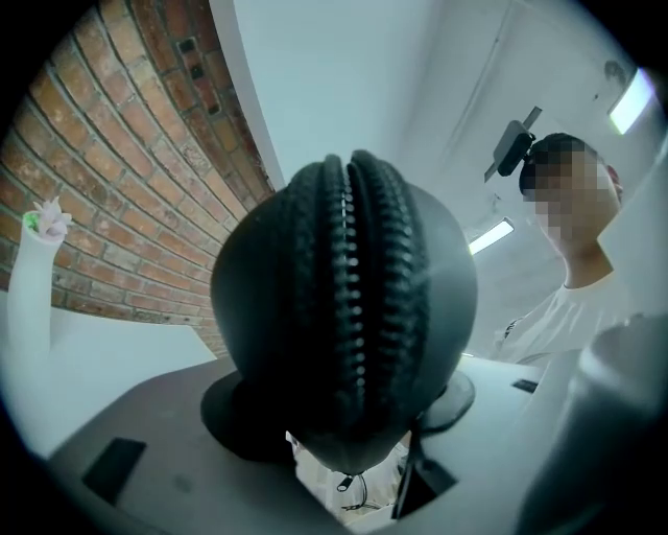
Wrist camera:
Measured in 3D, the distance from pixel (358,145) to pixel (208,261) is 97.3 cm.
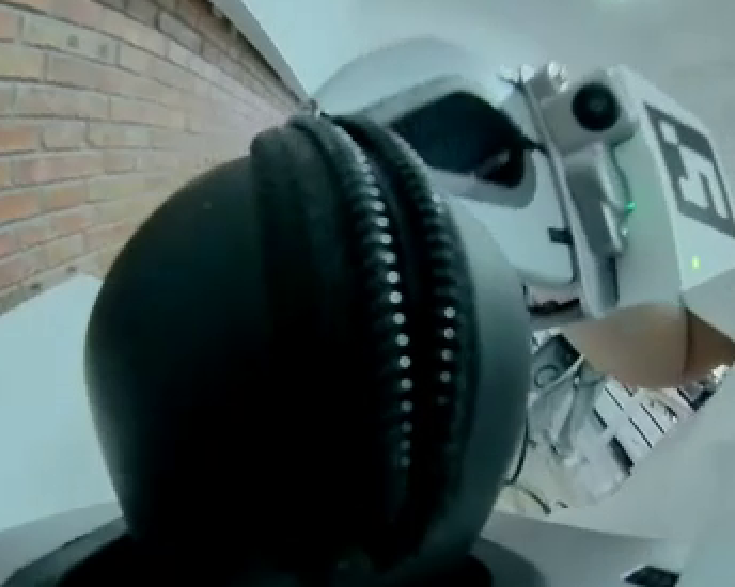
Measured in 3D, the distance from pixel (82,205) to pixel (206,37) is 65.9 cm.
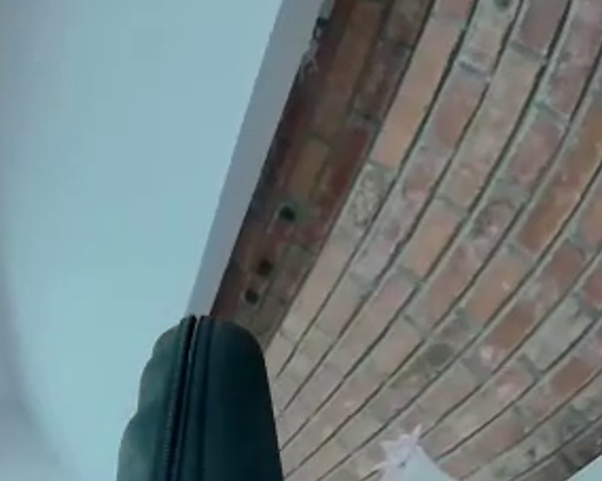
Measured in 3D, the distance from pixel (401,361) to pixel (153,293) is 50.5 cm.
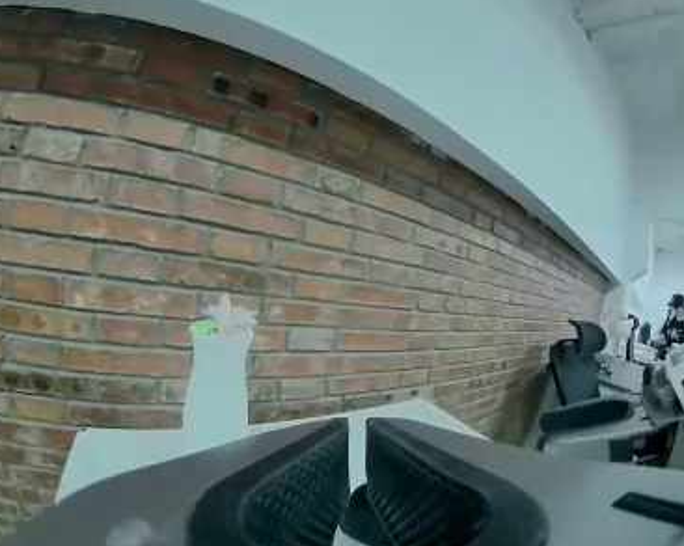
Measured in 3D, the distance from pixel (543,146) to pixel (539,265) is 58.9 cm.
